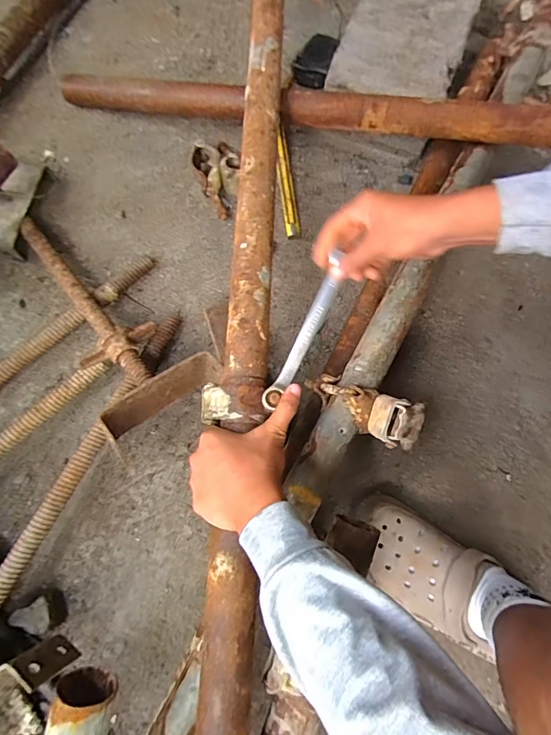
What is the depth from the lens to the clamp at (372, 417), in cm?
46.3
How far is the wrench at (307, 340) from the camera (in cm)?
42.7
